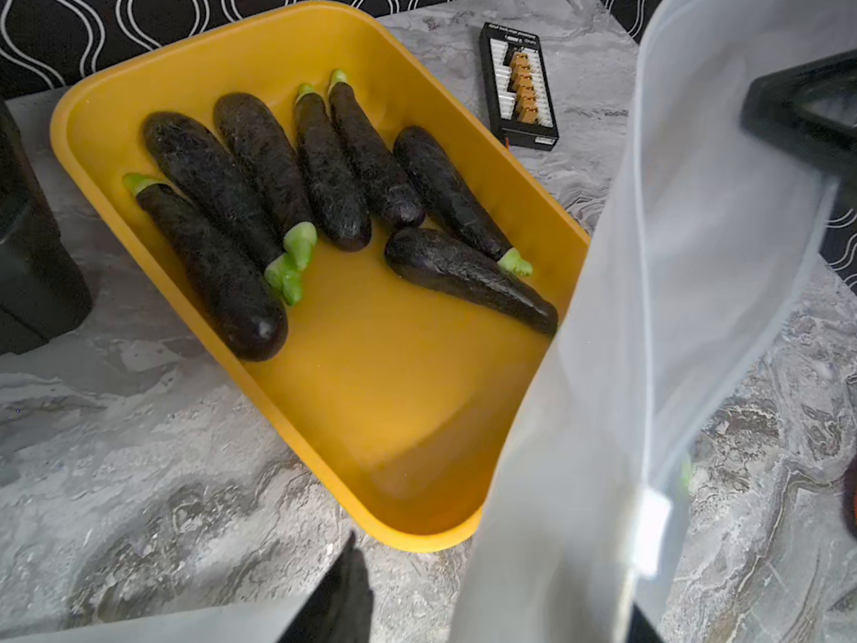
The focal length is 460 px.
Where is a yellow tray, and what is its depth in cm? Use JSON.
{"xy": [392, 386], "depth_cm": 33.7}
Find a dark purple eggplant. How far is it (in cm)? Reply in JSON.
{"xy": [437, 262], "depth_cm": 34.3}
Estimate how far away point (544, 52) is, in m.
0.547
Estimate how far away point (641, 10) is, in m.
0.659
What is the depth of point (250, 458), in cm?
29.5
